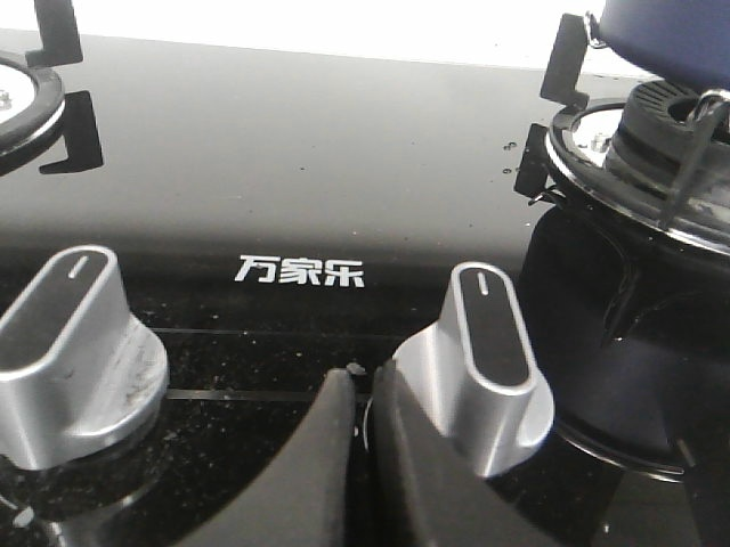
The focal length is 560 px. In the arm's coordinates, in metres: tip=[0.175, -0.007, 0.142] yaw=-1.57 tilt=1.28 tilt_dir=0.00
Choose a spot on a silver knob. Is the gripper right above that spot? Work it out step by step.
Silver knob: at (485, 366)
Going straight down, the gripper lands at: (363, 410)
Error right in the picture ~ 0.026 m
Error up in the picture ~ 0.009 m
Picture right, in the arm's axes = (cos(yaw), sin(yaw)) = (cos(-1.57), sin(-1.57)) = (0.001, -1.000)
Picture up, in the arm's axes = (-sin(yaw), cos(yaw)) = (1.000, 0.001)
Move = error right * picture right + error up * picture up = 0.026 * (0.001, -1.000) + 0.009 * (1.000, 0.001) = (0.009, -0.026) m
New position = tip + move = (0.175, -0.007) + (0.009, -0.026) = (0.184, -0.033) m
Length of the move = sqrt(0.009**2 + (-0.026)**2) = 0.028 m
Lined up (within 0.02 m)? 0.028 >= 0.02, so no
